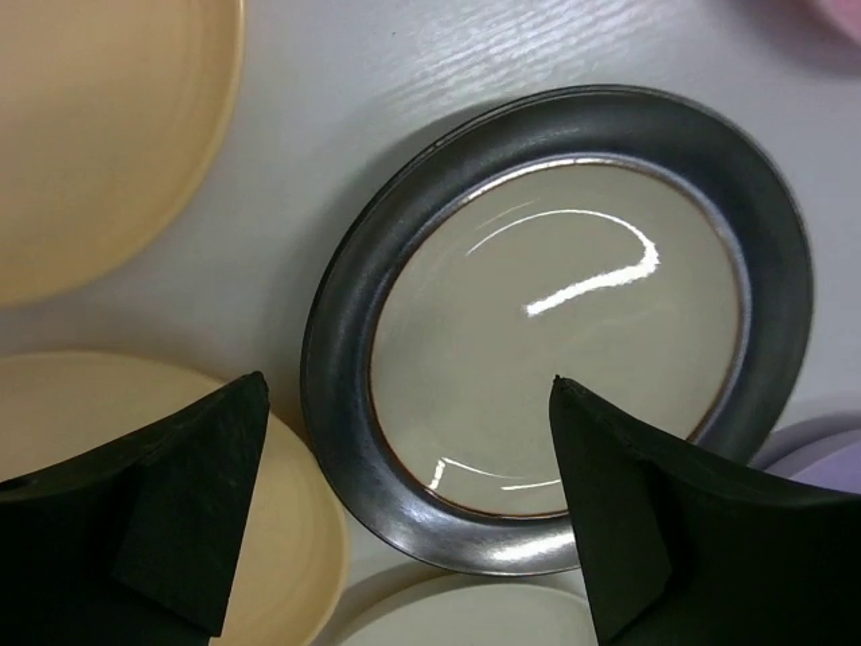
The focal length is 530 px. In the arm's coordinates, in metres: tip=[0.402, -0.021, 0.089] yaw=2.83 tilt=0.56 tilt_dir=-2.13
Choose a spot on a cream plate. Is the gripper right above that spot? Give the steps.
Cream plate: at (587, 269)
Where the gripper would land: (391, 310)
Gap right in the image ≈ 0.085 m
Gap up in the image ≈ 0.013 m
Image right, in the arm's axes = (cos(yaw), sin(yaw)) = (cos(2.83), sin(2.83)) = (-0.952, 0.307)
Image up, in the arm's axes = (-sin(yaw), cos(yaw)) = (-0.307, -0.952)
Move = gap right * image right + gap up * image up = 0.085 * (-0.952, 0.307) + 0.013 * (-0.307, -0.952) = (-0.085, 0.014) m
New position = tip + move = (0.402, -0.021) + (-0.085, 0.014) = (0.317, -0.007) m
Distance to move = sqrt((-0.085)^2 + 0.014^2) = 0.086 m
Lined up (within 0.02 m)? 0.086 >= 0.02, so no
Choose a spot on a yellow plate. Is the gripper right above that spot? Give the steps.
Yellow plate: at (67, 403)
Where the gripper would land: (391, 310)
Gap right in the image ≈ -0.129 m
Gap up in the image ≈ -0.029 m
Image right, in the arm's axes = (cos(yaw), sin(yaw)) = (cos(2.83), sin(2.83)) = (-0.952, 0.307)
Image up, in the arm's axes = (-sin(yaw), cos(yaw)) = (-0.307, -0.952)
Move = gap right * image right + gap up * image up = -0.129 * (-0.952, 0.307) + (-0.029) * (-0.307, -0.952) = (0.132, -0.012) m
New position = tip + move = (0.402, -0.021) + (0.132, -0.012) = (0.534, -0.033) m
Distance to move = sqrt(0.132^2 + (-0.012)^2) = 0.133 m
Lined up (within 0.02 m)? 0.133 >= 0.02, so no
